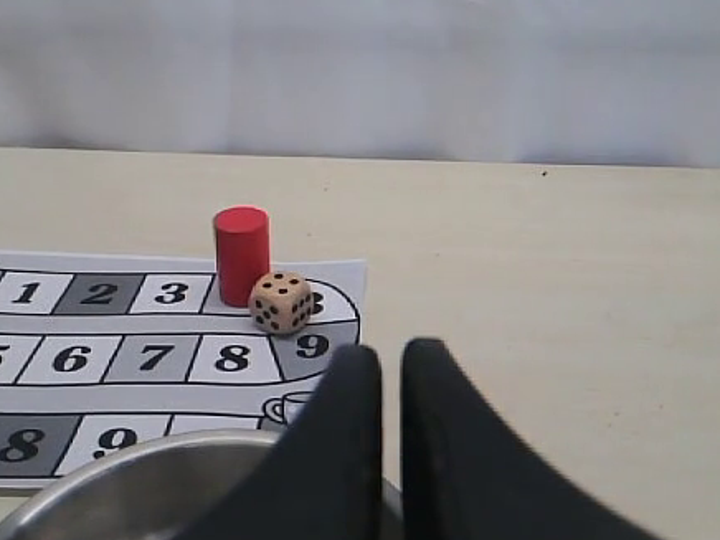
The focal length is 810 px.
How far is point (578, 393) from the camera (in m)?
0.445
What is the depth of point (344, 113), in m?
0.707
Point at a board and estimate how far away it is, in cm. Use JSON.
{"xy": [14, 369], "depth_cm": 46.0}
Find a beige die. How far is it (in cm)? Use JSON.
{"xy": [281, 298], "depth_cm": 47.3}
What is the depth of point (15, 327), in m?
0.493
